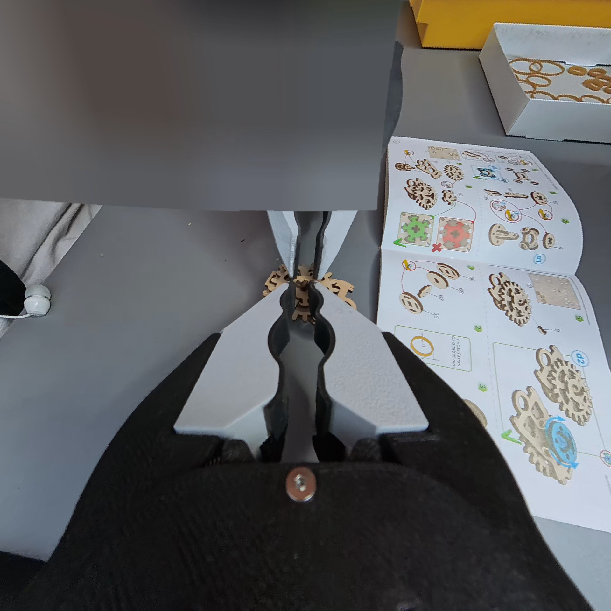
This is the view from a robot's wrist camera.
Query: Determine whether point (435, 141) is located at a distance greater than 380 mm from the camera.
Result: no
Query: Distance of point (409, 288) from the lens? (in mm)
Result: 181 mm
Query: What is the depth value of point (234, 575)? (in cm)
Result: 4.0 cm
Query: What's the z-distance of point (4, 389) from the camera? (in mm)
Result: 154 mm
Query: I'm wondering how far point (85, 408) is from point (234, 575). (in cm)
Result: 16.1 cm
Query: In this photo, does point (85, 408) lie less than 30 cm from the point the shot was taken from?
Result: yes
